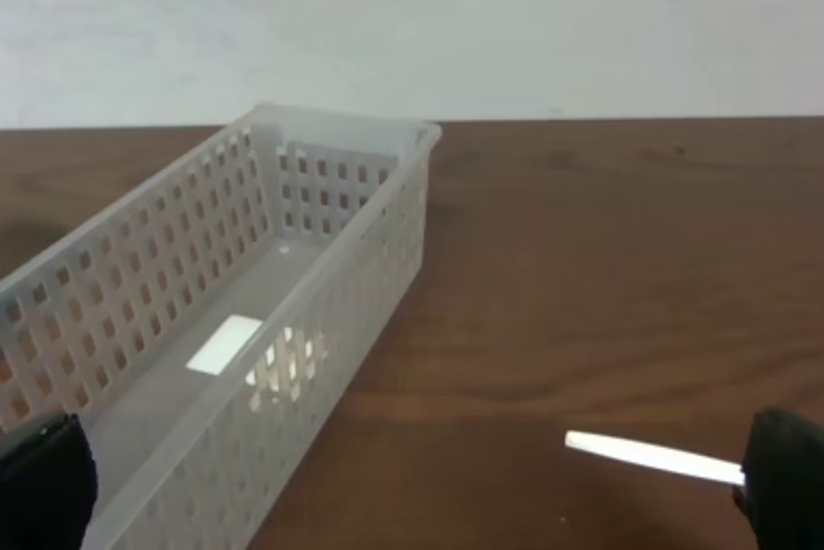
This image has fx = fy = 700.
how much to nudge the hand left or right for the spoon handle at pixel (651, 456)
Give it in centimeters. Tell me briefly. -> 10.7 cm to the right or so.
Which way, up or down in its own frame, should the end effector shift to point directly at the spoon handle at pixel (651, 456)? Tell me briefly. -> The gripper should go down.
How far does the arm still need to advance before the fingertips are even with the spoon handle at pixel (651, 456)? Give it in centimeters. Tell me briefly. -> About 16.1 cm.
